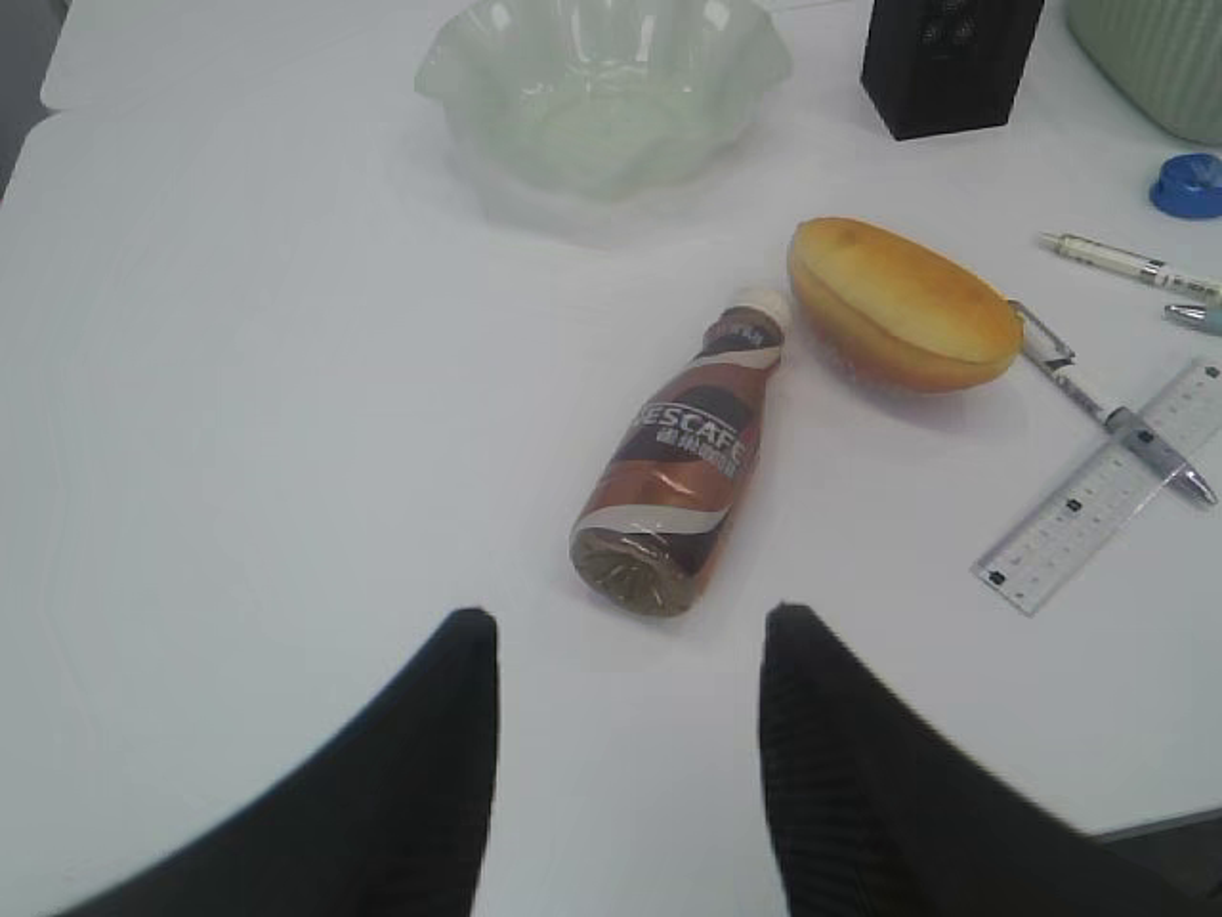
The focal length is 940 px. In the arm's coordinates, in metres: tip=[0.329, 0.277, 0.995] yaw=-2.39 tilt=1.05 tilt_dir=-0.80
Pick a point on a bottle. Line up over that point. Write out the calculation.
Bottle: pixel (682, 470)
Where the gripper would land: below the picture
Offset right in the picture: about 0.018 m
Offset up in the picture: about 0.167 m
Picture right, in the arm's axes = (cos(yaw), sin(yaw)) = (cos(-2.39), sin(-2.39)) = (-0.731, -0.683)
Picture up, in the arm's axes = (-sin(yaw), cos(yaw)) = (0.683, -0.731)
Move = offset right * picture right + offset up * picture up = 0.018 * (-0.731, -0.683) + 0.167 * (0.683, -0.731) = (0.101, -0.134) m
Goal = tip + move = (0.329, 0.277) + (0.101, -0.134) = (0.430, 0.143) m
Distance to move = sqrt(0.101^2 + (-0.134)^2) = 0.168 m
Already lined up (within 0.02 m)? 0.168 >= 0.02, so no
